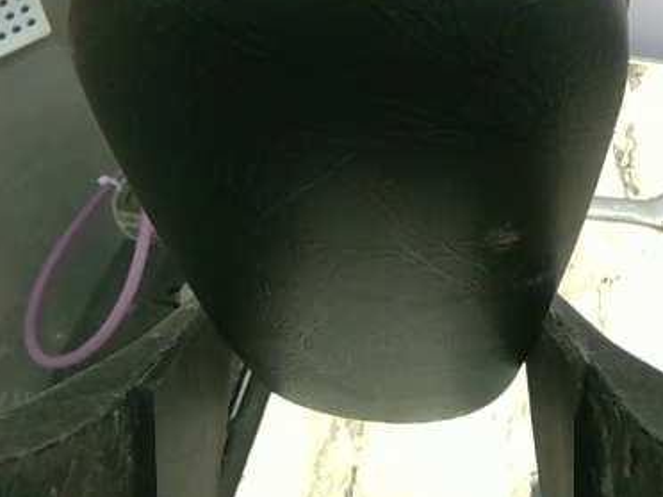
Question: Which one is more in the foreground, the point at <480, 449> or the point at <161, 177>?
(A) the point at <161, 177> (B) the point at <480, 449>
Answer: (A) the point at <161, 177>

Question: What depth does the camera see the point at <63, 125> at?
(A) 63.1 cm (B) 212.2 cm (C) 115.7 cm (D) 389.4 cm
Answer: (A) 63.1 cm

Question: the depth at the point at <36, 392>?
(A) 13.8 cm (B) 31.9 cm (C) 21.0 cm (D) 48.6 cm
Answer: (D) 48.6 cm

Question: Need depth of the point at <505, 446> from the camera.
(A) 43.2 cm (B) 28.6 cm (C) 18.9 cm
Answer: (A) 43.2 cm

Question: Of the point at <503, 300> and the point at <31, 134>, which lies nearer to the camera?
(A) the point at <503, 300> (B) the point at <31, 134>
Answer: (A) the point at <503, 300>

